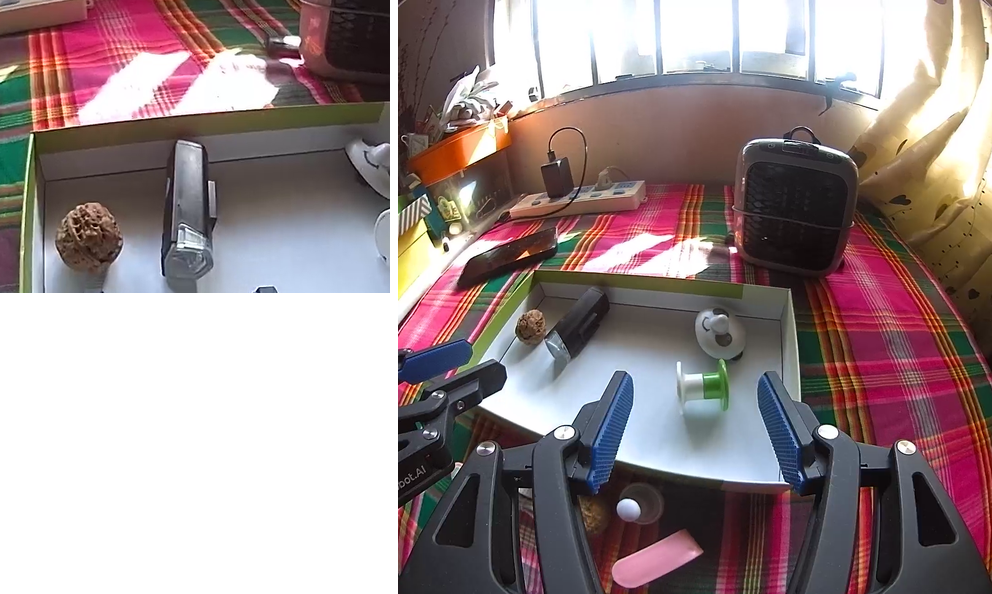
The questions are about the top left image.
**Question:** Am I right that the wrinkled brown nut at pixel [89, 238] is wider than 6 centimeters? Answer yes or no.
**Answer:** No.

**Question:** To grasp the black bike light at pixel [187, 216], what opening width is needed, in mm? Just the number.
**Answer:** 20

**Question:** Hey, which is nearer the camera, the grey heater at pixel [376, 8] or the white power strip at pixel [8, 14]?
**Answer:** grey heater

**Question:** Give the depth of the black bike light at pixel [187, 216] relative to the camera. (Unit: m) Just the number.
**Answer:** 0.189

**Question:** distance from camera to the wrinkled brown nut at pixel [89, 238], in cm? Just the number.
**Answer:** 18.0

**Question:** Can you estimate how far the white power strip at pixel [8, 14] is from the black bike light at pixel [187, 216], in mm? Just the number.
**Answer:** 278

